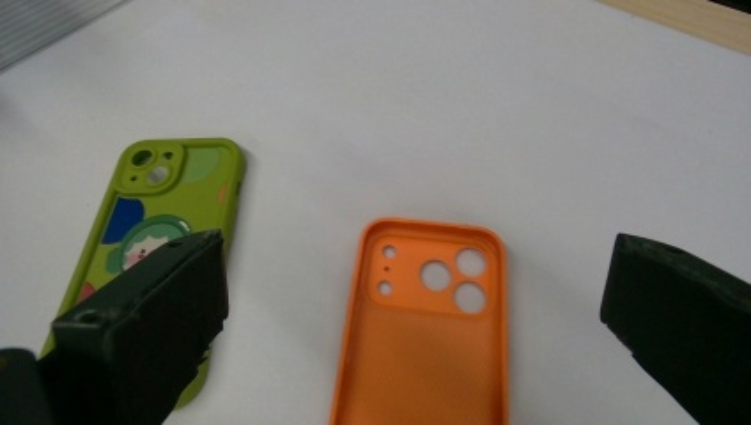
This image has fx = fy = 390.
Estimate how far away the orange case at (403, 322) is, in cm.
18.9
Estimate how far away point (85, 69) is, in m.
0.292
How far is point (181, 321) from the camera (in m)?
0.070
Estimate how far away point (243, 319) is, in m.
0.194
